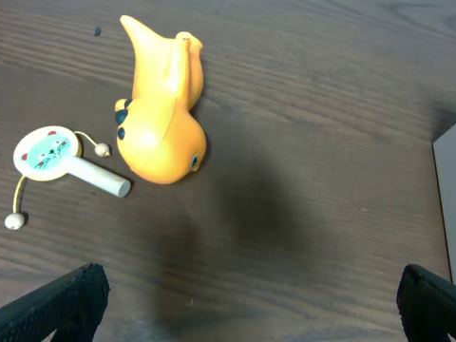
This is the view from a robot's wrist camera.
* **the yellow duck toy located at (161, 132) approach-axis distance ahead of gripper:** 14cm
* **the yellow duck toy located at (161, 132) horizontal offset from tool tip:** left: 6cm
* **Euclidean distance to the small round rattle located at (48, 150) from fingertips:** 24cm
